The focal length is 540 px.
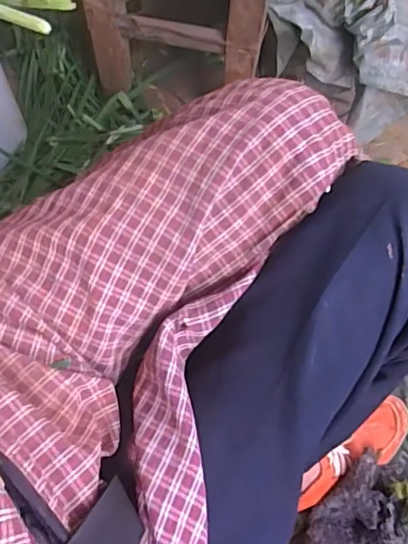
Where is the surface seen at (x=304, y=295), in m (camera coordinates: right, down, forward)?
(0.061, 0.014, 0.329)

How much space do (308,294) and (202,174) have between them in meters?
0.102

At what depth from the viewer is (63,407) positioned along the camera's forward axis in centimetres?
34.2

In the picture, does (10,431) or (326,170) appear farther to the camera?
(326,170)

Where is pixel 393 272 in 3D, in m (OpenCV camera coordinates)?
(0.117, 0.001, 0.333)

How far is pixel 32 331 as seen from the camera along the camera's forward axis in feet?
1.161

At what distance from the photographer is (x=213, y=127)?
1.174 feet

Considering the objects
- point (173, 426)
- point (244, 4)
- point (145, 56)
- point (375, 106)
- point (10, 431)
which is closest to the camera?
point (10, 431)

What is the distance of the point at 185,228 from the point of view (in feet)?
1.136

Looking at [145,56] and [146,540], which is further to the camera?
[145,56]

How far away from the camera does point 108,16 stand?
0.702 metres

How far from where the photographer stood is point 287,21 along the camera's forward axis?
27.78 inches

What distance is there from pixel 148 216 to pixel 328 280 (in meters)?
0.120

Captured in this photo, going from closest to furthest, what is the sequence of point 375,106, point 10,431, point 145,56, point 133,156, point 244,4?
point 10,431, point 133,156, point 244,4, point 375,106, point 145,56

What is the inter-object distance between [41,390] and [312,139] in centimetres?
23.7

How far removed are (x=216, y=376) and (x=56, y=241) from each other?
0.136 meters

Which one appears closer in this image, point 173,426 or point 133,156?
point 173,426

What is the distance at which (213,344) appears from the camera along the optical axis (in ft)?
1.168

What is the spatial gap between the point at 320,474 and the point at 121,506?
1.258 feet

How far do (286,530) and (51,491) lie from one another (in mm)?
142

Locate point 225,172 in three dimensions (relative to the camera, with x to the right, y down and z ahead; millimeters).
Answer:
(14, -63, 345)

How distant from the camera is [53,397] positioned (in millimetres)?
341

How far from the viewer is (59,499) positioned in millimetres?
307
